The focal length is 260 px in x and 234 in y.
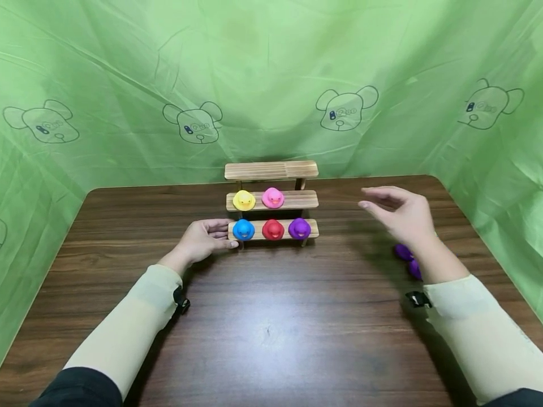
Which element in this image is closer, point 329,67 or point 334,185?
point 329,67

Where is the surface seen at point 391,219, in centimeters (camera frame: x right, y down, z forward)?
(20.7, 3.0, 48.2)

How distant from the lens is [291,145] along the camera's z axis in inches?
25.22

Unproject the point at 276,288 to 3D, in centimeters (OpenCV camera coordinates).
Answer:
(1.0, 19.8, 55.8)

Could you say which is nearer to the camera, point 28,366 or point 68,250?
point 28,366

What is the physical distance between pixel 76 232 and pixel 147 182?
8.81 inches

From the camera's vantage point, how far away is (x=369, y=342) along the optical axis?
0.498 metres

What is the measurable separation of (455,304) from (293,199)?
32.6cm

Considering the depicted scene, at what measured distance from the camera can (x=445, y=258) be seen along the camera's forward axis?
0.431 meters

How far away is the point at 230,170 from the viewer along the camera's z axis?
0.561 m

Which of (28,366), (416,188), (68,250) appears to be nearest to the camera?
(28,366)

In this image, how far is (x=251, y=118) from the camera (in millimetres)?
536

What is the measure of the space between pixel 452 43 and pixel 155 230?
73.2 centimetres

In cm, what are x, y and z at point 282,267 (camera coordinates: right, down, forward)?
(2.2, 15.8, 58.7)

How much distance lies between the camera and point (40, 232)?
20.69 inches

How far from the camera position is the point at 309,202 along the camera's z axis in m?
0.578

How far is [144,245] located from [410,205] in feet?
1.884

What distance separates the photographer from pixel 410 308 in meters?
0.531

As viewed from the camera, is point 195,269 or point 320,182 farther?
point 320,182

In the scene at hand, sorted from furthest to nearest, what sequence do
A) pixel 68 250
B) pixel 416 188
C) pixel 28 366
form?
1. pixel 416 188
2. pixel 68 250
3. pixel 28 366

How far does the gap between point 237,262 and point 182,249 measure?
0.147 metres

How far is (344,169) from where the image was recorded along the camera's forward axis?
0.733 metres

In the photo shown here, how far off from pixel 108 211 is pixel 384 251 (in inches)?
27.56
